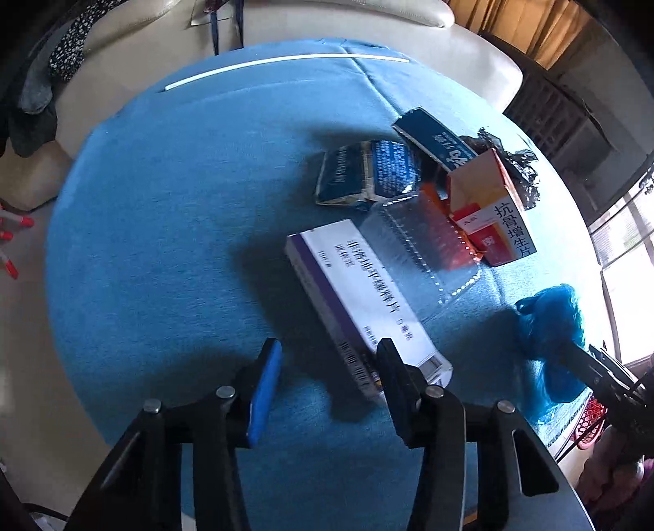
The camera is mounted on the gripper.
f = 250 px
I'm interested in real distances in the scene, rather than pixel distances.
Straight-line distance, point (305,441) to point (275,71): 45 centimetres.
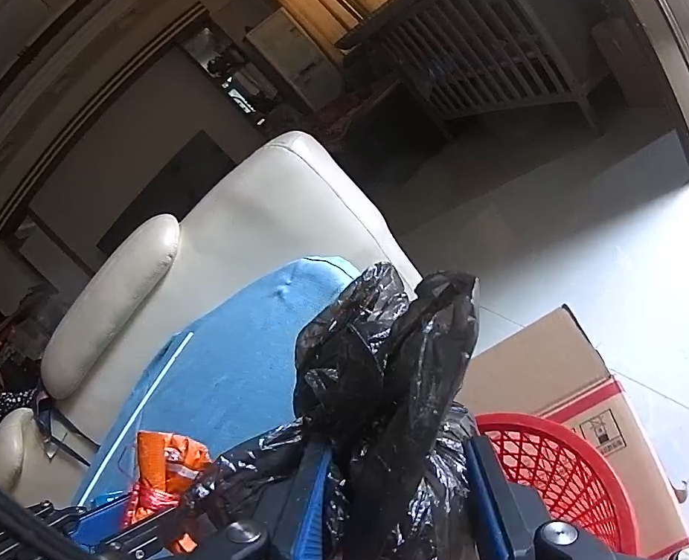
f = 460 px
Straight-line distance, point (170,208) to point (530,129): 382 centimetres.
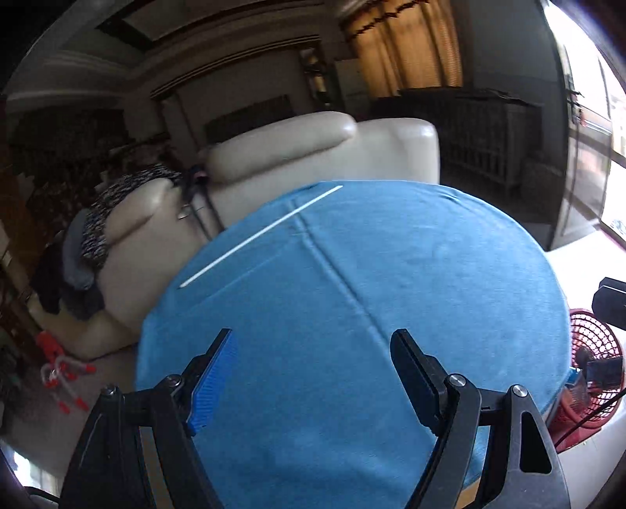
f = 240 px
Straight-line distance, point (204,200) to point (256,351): 61 centimetres.
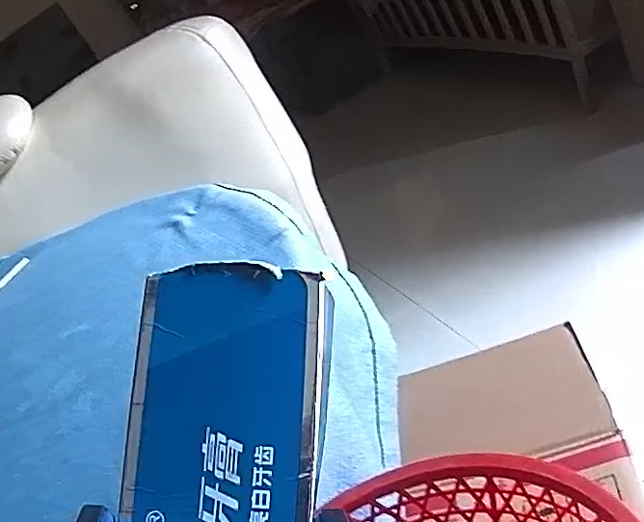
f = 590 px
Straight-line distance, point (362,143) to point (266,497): 223 centimetres.
